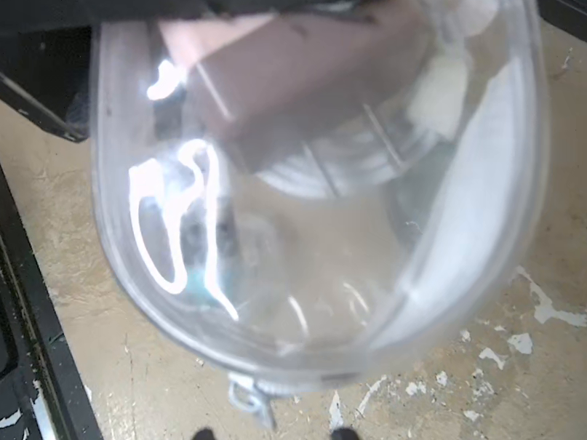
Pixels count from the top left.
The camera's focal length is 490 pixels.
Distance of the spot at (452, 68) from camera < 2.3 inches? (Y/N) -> N
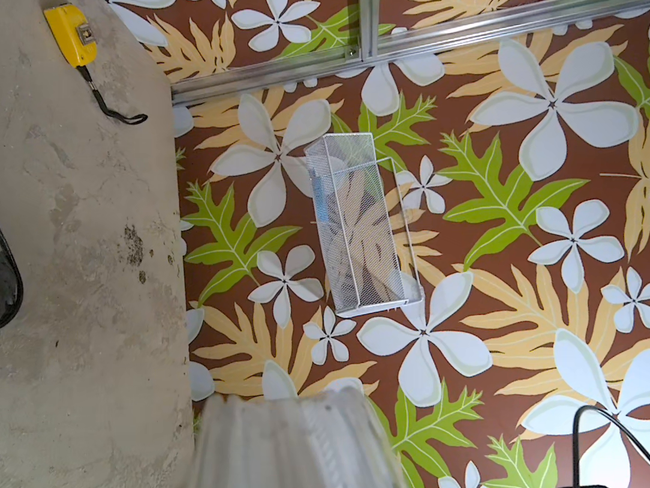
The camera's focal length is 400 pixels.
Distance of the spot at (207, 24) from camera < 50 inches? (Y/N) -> Y
